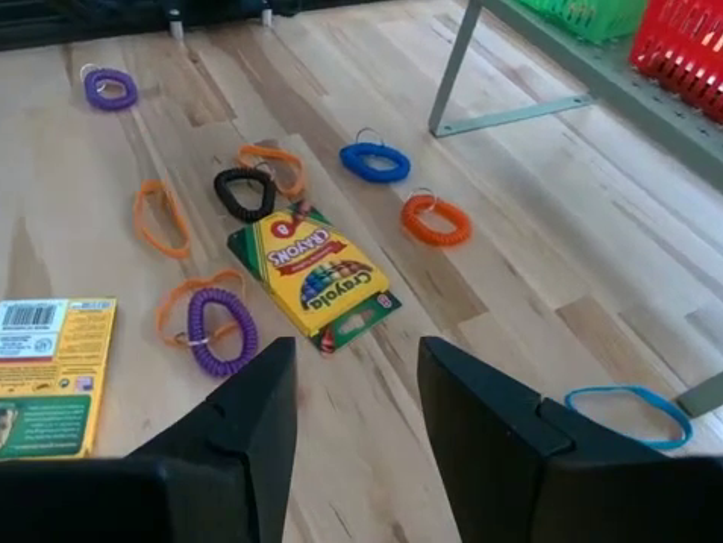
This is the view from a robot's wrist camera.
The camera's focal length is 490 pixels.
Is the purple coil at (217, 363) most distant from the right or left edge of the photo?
right

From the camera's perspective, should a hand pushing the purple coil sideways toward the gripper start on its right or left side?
left

